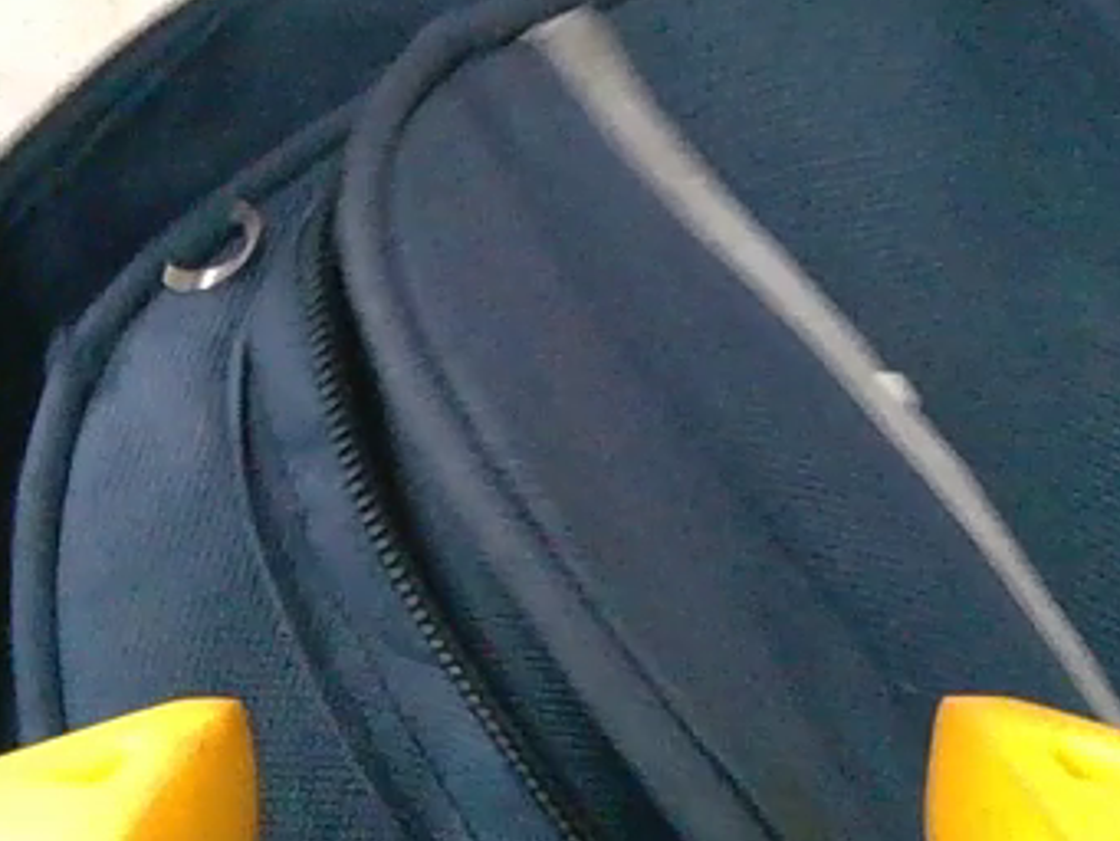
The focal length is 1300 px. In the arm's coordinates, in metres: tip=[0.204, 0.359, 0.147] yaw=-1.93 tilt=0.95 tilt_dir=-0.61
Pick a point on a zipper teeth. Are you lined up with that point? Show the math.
Zipper teeth: pixel (343, 435)
Going straight down, the gripper lands at: (483, 800)
Offset right in the image ~ -0.015 m
Offset up in the image ~ 0.036 m
Image right, in the arm's axes = (cos(yaw), sin(yaw)) = (cos(-1.93), sin(-1.93)) = (-0.352, -0.936)
Image up, in the arm's axes = (-sin(yaw), cos(yaw)) = (0.936, -0.352)
Move = offset right * image right + offset up * image up = -0.015 * (-0.352, -0.936) + 0.036 * (0.936, -0.352) = (0.039, 0.001) m
New position = tip + move = (0.204, 0.359) + (0.039, 0.001) = (0.243, 0.360) m
Distance to move = sqrt(0.039**2 + 0.001**2) = 0.039 m
Lined up (within 0.02 m)? 0.039 >= 0.02, so no
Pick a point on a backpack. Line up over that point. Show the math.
Backpack: pixel (940, 188)
Going straight down, the gripper lands at: (483, 800)
Offset right in the image ~ 0.065 m
Offset up in the image ~ 0.081 m
Image right, in the arm's axes = (cos(yaw), sin(yaw)) = (cos(-1.93), sin(-1.93)) = (-0.352, -0.936)
Image up, in the arm's axes = (-sin(yaw), cos(yaw)) = (0.936, -0.352)
Move = offset right * image right + offset up * image up = 0.065 * (-0.352, -0.936) + 0.081 * (0.936, -0.352) = (0.053, -0.089) m
New position = tip + move = (0.204, 0.359) + (0.053, -0.089) = (0.257, 0.270) m
Distance to move = sqrt(0.053**2 + (-0.089)**2) = 0.104 m
Lined up to begin with (within 0.02 m)? 0.104 >= 0.02, so no
